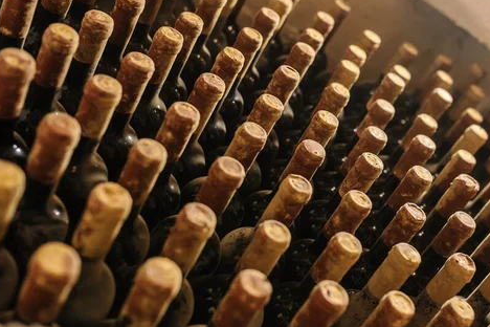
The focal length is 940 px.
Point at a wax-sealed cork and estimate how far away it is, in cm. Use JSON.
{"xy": [47, 283], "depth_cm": 56.5}
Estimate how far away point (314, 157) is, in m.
0.801
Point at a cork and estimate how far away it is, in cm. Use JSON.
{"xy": [150, 296], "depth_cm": 59.9}
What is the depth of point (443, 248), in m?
0.852
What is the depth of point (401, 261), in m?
0.747
